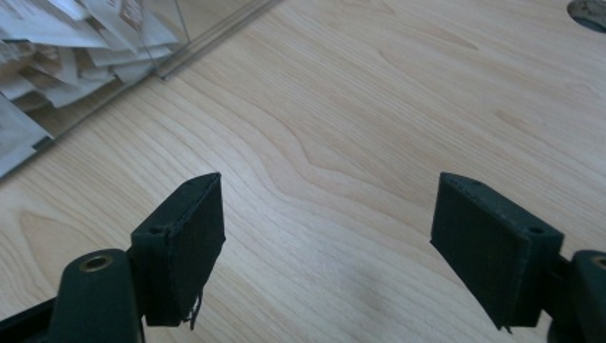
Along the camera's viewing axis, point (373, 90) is 0.211 m out.
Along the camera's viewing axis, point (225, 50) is 0.231 m out.
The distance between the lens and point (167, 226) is 0.066 m.
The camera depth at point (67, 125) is 0.186 m.
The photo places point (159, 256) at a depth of 0.064 m.
